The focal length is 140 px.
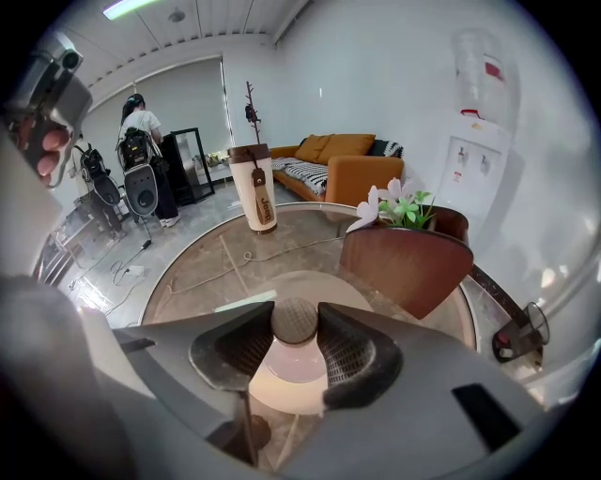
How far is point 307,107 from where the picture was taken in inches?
63.36

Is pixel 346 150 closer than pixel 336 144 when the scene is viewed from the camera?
Yes

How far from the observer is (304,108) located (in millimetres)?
1662

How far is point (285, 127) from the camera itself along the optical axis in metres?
2.30

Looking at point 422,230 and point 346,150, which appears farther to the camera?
point 346,150

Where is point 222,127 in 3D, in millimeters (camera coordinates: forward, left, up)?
(2090, 1460, 2069)

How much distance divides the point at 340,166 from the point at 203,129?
286.2 centimetres

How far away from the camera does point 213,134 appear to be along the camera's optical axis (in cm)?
209.3

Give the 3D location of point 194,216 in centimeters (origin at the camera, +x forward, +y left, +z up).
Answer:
(148.8, 126.9, 25.7)

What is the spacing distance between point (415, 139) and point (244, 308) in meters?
1.32

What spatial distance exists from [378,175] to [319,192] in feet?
1.43

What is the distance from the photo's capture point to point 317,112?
1.50 metres

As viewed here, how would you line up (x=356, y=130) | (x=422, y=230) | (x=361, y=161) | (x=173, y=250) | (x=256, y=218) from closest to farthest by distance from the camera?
(x=422, y=230) < (x=256, y=218) < (x=361, y=161) < (x=173, y=250) < (x=356, y=130)

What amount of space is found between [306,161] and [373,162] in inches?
38.39

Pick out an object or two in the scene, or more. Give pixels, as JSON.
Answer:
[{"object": "glass table", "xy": [210, 266]}]

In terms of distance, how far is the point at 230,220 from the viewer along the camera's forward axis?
15.52 inches

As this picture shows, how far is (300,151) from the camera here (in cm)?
170.6

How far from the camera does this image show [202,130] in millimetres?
1959
